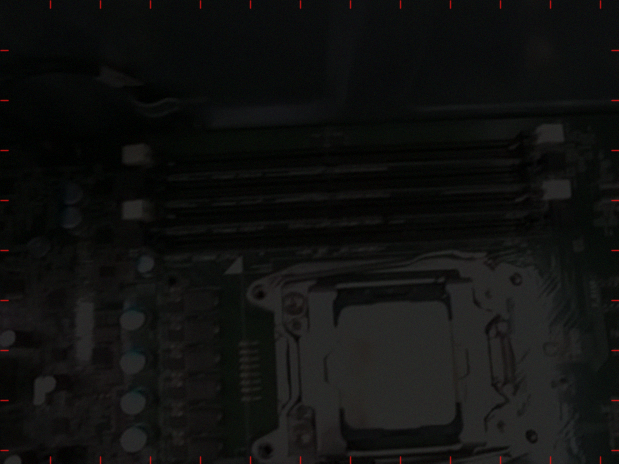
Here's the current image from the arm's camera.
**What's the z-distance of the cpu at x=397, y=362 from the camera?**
around 20.8 centimeters

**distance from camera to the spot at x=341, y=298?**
around 21.5 centimeters

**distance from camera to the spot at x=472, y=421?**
around 20.6 centimeters

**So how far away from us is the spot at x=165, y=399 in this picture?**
around 21.3 centimeters

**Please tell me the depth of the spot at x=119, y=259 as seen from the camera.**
around 22.3 centimeters

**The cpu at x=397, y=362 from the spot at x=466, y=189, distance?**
around 7.1 centimeters

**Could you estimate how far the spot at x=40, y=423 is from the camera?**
around 21.2 centimeters

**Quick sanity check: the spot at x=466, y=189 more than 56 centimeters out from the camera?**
nope

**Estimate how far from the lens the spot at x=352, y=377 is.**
around 20.8 centimeters

